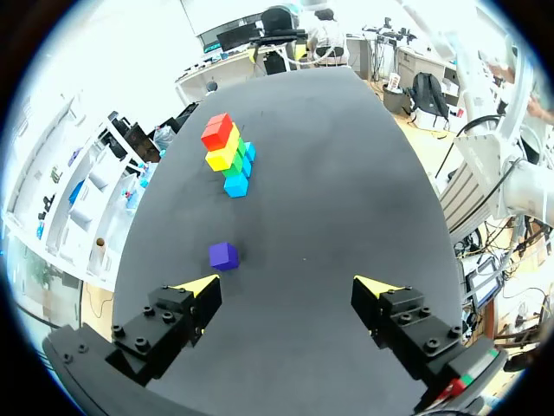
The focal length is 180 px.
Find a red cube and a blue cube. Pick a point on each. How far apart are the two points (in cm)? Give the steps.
Red cube: at (216, 133), depth ≈ 22.9 cm
Blue cube: at (235, 185), depth ≈ 29.2 cm
Difference in the image plane ≈ 6.9 cm
Depth difference = 29.2 − 22.9 = 6.3 cm
Straight-line distance = √(difference in the image plane² + depth difference²) = √(6.9² + 6.3²) = 9.3 cm
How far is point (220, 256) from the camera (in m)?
0.230
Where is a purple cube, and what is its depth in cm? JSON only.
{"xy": [223, 255], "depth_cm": 23.0}
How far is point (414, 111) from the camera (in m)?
1.240
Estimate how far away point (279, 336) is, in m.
0.189
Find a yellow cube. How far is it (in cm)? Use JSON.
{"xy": [220, 159], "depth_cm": 25.3}
